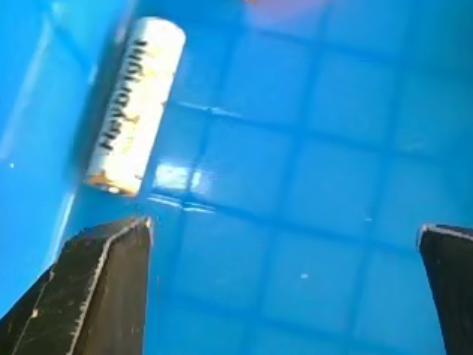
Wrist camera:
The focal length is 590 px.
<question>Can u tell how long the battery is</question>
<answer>approximately 48 millimeters</answer>
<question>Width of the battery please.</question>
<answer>approximately 13 millimeters</answer>
